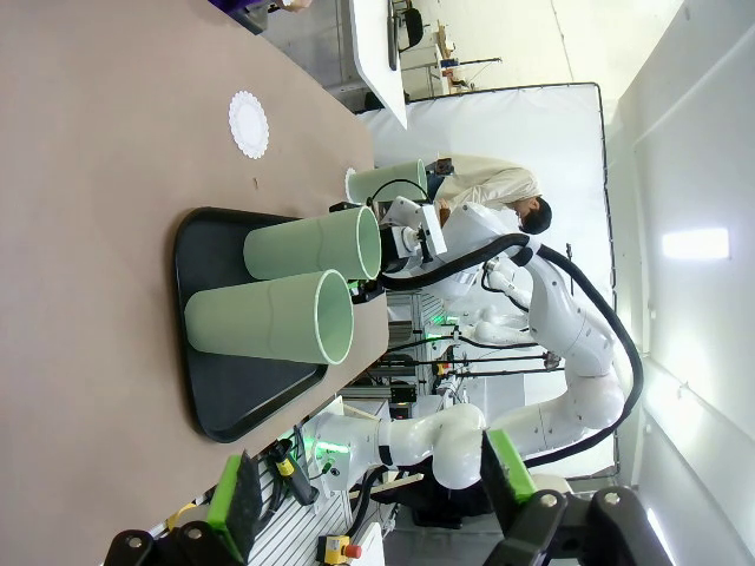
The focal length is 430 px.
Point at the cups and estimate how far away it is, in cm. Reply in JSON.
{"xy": [277, 320], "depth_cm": 36.1}
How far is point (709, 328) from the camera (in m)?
2.362
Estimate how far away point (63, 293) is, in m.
0.268
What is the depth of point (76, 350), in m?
0.278
